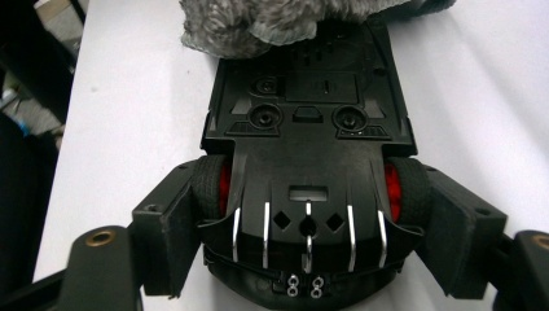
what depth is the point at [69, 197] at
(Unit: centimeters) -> 12.8 centimeters
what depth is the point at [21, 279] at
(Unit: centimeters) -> 17.2 centimeters
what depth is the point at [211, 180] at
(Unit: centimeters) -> 7.5 centimeters
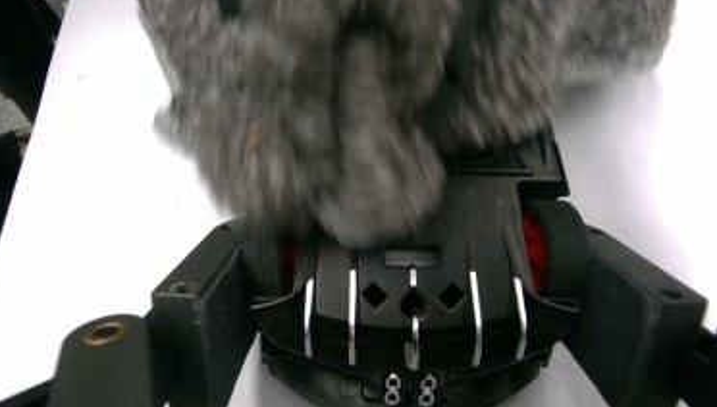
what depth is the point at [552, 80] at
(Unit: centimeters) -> 7.8 centimeters
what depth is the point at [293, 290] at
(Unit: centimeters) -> 7.2 centimeters
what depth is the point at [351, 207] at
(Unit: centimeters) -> 6.3 centimeters
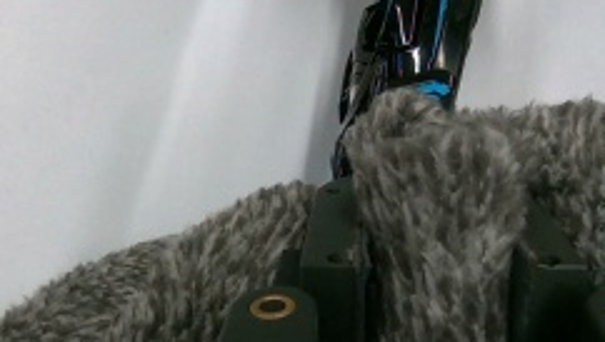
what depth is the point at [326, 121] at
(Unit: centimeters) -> 20.3 centimeters
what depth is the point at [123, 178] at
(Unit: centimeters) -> 19.6 centimeters
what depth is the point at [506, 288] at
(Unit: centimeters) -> 7.4 centimeters
